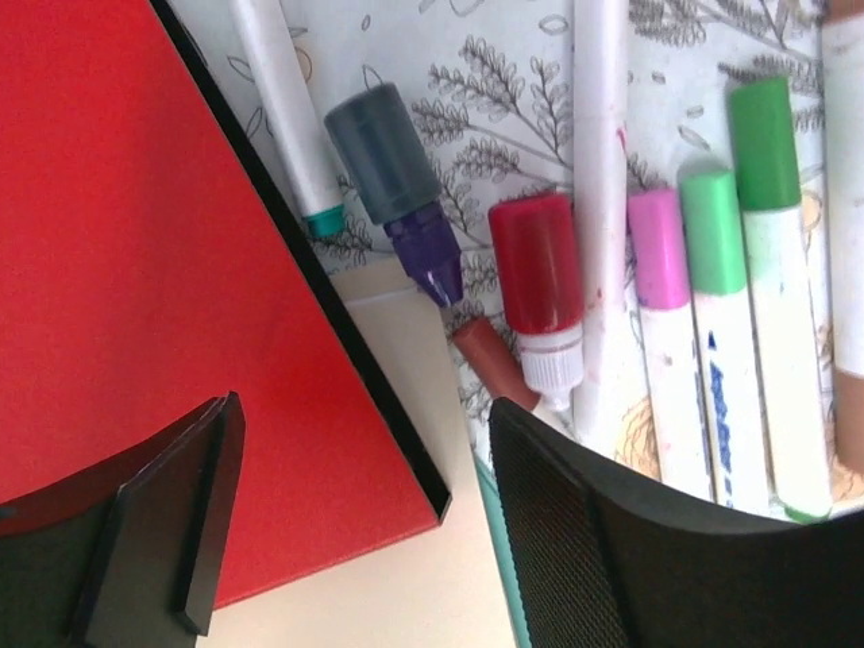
> Which direction, as seen by the camera, would carry the red folder at (x=39, y=245) away from the beige folder at (x=390, y=581) rather than toward it: left or right?
Left
> If the red-capped bottle at (x=536, y=272) switched sides relative to the gripper, would it end up on the camera's right?
No
> Which direction, right or left, would the red folder at (x=39, y=245) travel in this view if relocated farther from the gripper on the same side?
Left
> If I exchange the positions of the beige folder at (x=390, y=581) and the red-capped bottle at (x=536, y=272), which way does the beige folder at (x=390, y=581) travel in this photo, right or left?
Right
